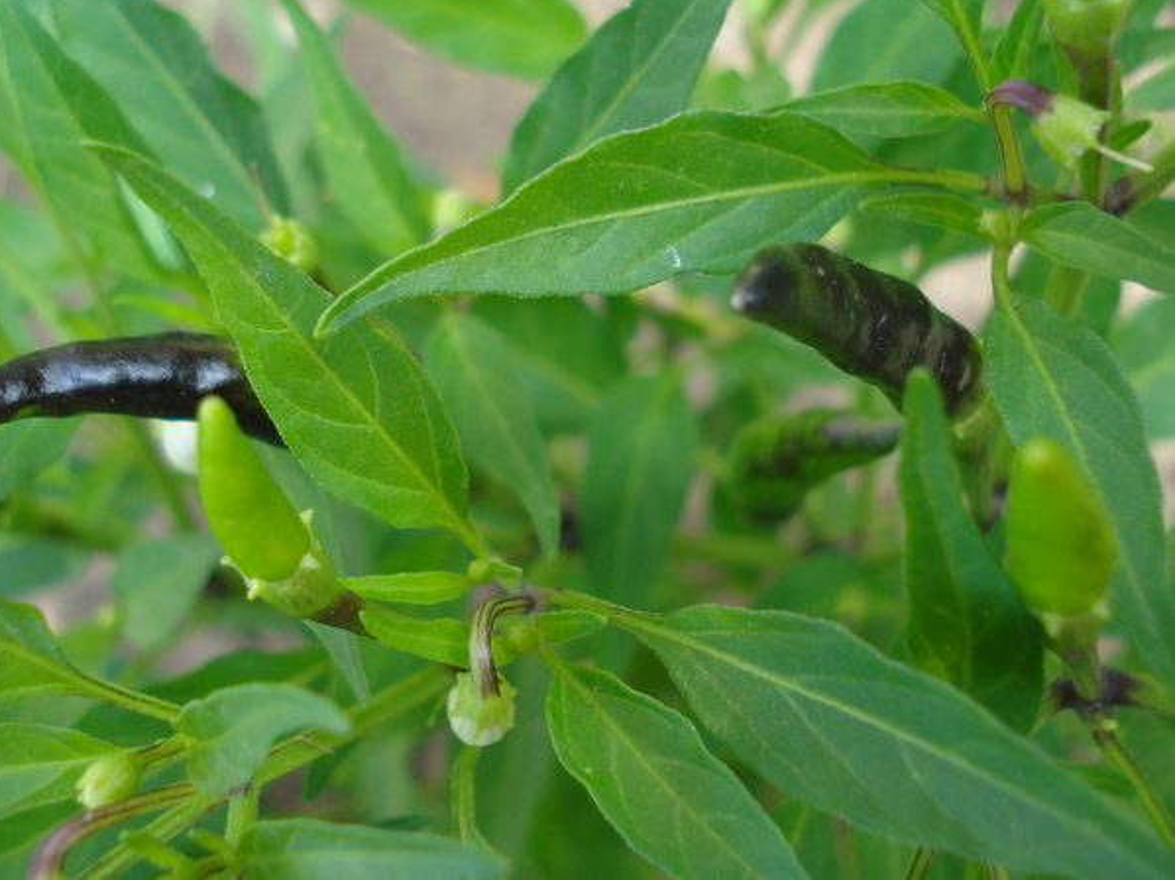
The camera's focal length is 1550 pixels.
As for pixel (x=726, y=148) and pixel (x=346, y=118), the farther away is pixel (x=346, y=118).
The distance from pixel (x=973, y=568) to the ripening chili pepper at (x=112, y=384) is 3.0 inches.
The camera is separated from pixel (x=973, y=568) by 4.9 inches.
